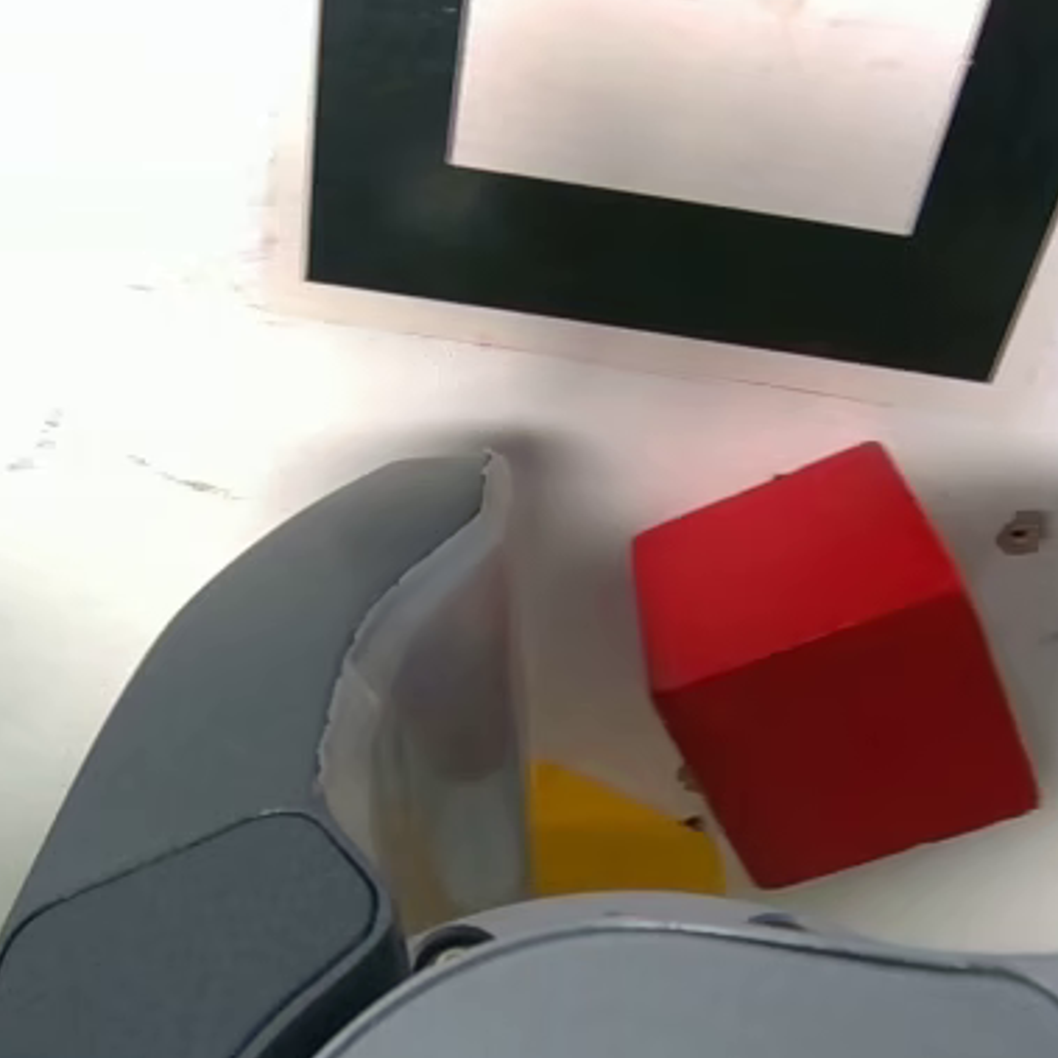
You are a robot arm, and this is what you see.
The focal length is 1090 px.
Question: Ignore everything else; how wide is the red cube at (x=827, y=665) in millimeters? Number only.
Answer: 39

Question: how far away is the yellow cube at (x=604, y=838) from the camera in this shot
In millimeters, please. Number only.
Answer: 194

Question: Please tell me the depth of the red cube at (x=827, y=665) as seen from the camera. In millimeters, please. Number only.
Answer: 130

